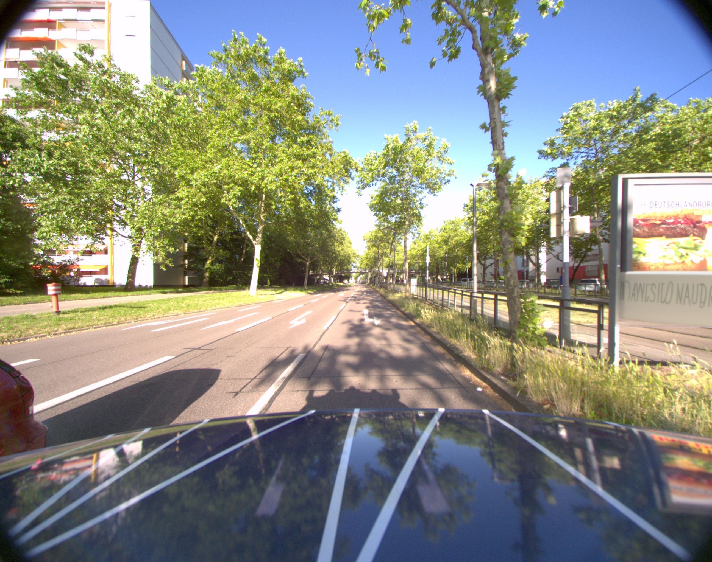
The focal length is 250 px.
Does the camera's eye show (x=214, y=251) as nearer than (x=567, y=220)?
No

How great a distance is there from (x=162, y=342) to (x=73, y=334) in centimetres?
392

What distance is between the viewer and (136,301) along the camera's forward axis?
15538 mm

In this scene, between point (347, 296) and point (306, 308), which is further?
point (347, 296)

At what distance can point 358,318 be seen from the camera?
36.9ft

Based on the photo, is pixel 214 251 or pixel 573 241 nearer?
pixel 573 241

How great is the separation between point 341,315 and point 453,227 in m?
33.7

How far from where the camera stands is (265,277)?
4463 centimetres

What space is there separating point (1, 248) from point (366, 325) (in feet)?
65.0

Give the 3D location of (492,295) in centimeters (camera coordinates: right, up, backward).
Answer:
(1256, -107, -2327)

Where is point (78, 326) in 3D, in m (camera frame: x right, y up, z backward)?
(-10.16, -1.56, -9.11)

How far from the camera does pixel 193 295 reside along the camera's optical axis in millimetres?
20502

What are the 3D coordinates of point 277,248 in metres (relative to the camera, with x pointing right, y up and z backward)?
(-17.21, 7.57, -53.51)

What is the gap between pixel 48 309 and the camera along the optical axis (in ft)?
38.7

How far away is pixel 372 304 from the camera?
1707cm

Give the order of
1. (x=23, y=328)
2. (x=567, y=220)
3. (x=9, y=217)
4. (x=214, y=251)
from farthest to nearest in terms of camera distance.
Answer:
1. (x=214, y=251)
2. (x=9, y=217)
3. (x=23, y=328)
4. (x=567, y=220)

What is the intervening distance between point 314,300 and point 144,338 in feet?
50.4

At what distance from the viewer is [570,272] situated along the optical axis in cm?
544

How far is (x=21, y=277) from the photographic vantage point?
563 inches

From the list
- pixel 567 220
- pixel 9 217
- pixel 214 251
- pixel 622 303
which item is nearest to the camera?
pixel 622 303

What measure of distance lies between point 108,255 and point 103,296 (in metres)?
24.3

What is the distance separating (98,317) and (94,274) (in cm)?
3663

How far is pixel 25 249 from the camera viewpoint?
14633mm
